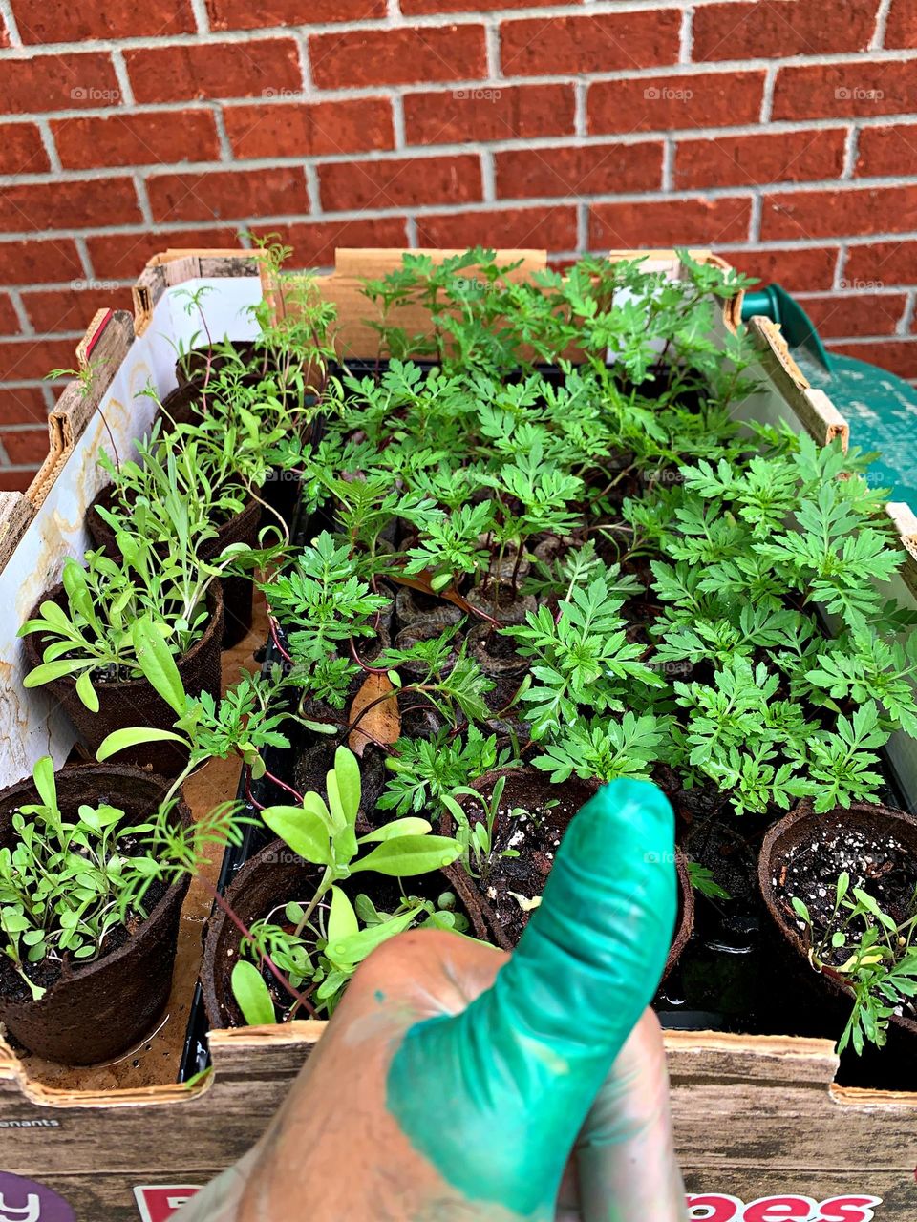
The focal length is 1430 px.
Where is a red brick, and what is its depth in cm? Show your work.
Position in the image: (589, 43)
Edge pixels: (501, 51), (680, 35)
Size in pixels = sqrt((680 - 501)^2 + (51 - 35)^2) = 180 px
Actual size ≈ 19.5 cm
Distance from the camera = focal length * actual size / size in pixels = 1430 * 19.5 / 180 = 154.9 cm
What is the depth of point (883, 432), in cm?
143.6
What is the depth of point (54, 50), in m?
1.552
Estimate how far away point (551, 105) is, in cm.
158.8
